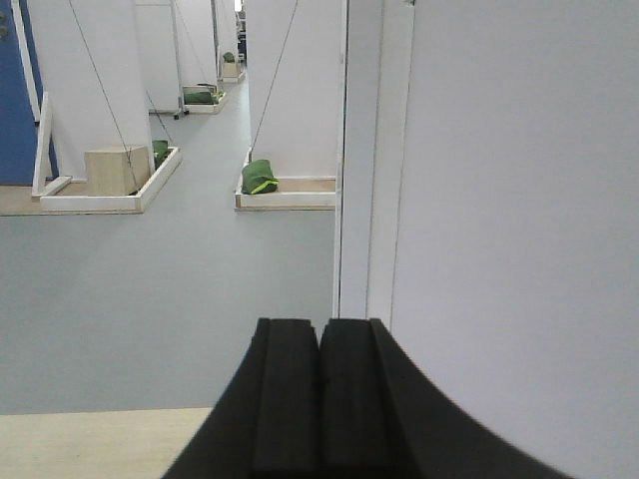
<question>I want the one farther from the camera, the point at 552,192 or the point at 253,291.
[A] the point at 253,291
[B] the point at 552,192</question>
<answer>[A] the point at 253,291</answer>
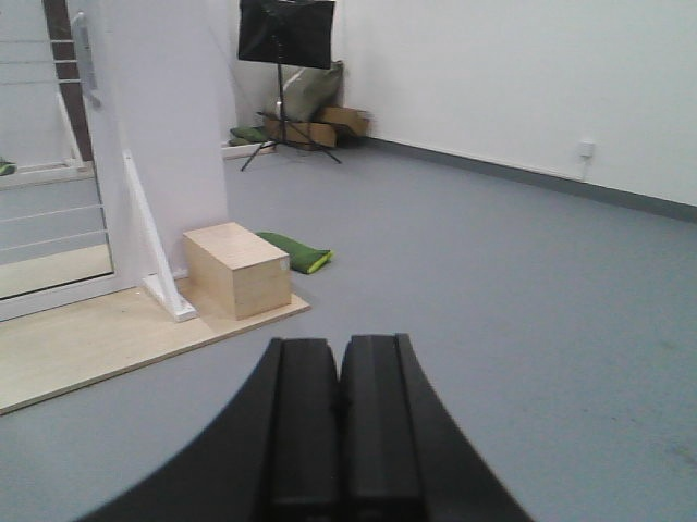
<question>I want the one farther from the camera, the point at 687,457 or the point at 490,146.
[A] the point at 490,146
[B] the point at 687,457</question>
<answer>[A] the point at 490,146</answer>
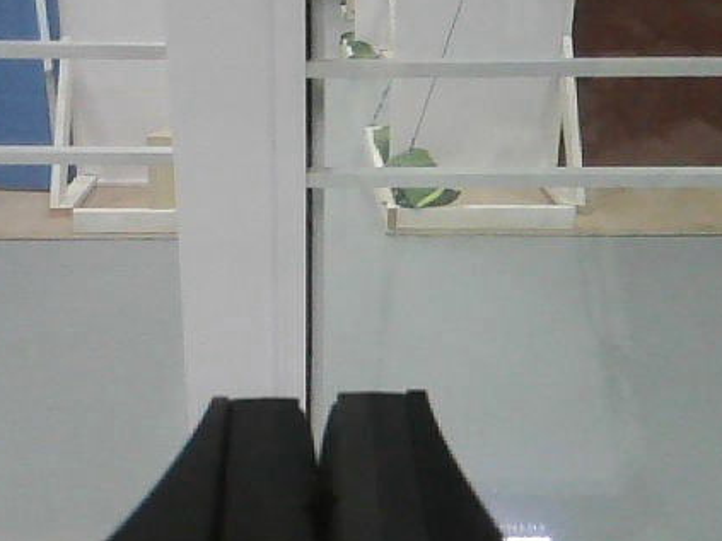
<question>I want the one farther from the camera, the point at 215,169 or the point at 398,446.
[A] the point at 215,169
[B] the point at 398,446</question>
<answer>[A] the point at 215,169</answer>
